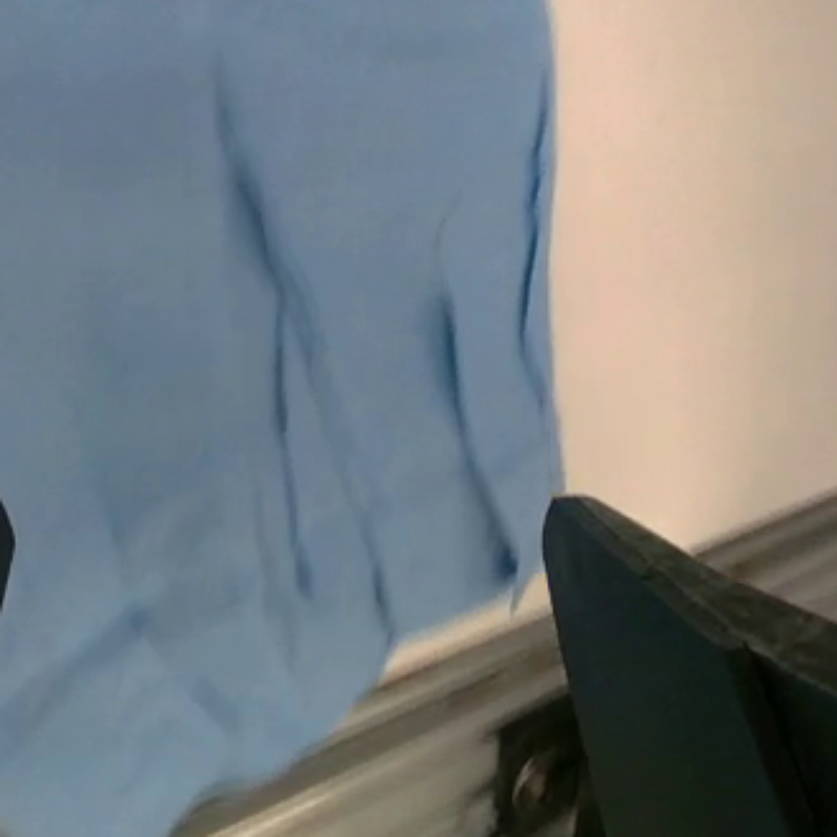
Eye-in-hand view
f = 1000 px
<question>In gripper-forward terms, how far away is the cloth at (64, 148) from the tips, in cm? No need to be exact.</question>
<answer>13 centimeters</answer>
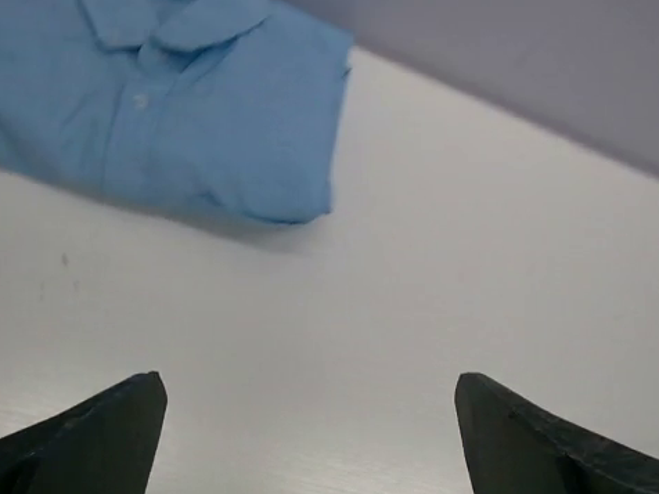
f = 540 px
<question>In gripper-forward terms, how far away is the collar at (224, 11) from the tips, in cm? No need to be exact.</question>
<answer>36 centimeters</answer>
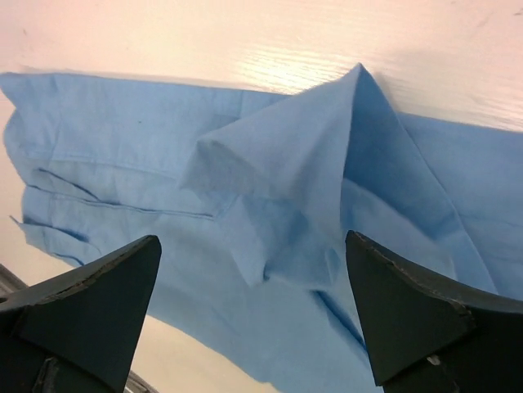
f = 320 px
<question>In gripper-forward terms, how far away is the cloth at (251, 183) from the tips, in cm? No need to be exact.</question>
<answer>9 centimeters</answer>
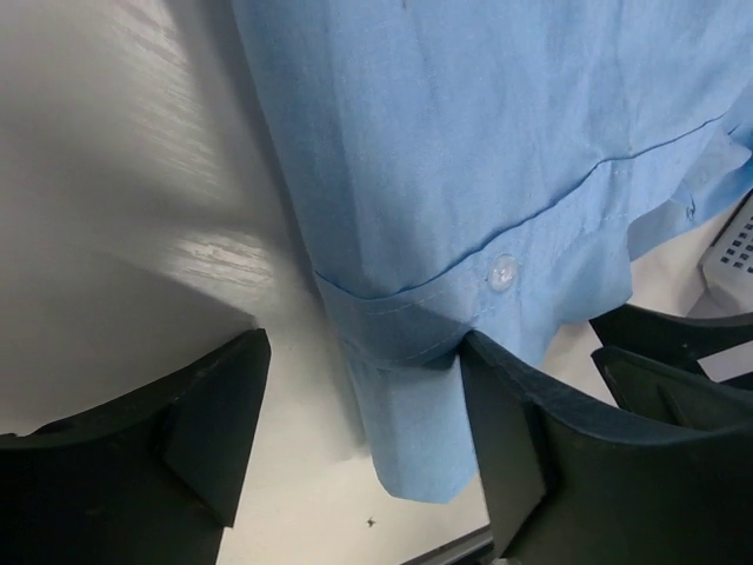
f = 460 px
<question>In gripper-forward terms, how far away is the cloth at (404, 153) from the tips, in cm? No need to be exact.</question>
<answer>2 centimeters</answer>
